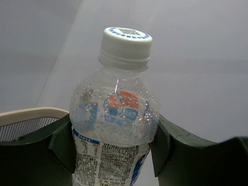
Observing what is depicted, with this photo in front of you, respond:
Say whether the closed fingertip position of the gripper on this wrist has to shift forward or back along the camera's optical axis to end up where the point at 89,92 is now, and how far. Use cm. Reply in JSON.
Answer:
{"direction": "back", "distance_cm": 4.2}

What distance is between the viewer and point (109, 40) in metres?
0.095

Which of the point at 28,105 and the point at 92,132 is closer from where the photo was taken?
the point at 92,132

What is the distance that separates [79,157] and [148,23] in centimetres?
52.2

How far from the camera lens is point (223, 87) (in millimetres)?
510

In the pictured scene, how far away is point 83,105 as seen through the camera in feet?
0.338

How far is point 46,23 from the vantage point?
17.68 inches

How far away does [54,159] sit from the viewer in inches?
3.29

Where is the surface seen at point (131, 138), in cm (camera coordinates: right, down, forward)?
(0.7, 2.9, 9.8)

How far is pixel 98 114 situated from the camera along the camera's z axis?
0.098m

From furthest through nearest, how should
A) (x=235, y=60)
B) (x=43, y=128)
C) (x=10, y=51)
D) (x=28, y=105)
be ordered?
(x=28, y=105) → (x=235, y=60) → (x=10, y=51) → (x=43, y=128)

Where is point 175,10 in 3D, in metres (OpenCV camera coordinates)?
(0.183, -0.282, 0.504)

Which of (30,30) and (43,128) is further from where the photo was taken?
(30,30)

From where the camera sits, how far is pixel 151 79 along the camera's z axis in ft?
1.798

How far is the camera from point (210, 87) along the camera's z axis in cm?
51.6

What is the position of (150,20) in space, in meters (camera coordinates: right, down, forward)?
(0.100, -0.255, 0.522)

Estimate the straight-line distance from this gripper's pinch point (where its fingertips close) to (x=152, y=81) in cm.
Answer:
42.1

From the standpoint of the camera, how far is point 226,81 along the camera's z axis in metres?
0.507

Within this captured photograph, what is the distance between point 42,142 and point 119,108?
4.8cm

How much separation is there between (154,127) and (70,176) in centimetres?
7.0

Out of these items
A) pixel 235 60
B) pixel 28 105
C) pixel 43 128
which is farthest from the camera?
pixel 28 105

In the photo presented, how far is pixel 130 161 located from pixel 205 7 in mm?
571

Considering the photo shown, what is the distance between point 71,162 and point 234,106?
0.586 metres

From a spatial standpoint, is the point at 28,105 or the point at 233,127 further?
the point at 28,105

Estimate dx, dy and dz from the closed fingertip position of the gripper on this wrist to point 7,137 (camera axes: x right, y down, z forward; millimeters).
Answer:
(-216, 68, 145)

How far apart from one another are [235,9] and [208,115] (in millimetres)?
350

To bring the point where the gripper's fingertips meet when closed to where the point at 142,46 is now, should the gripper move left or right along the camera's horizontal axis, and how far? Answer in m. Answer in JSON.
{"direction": "right", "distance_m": 0.019}
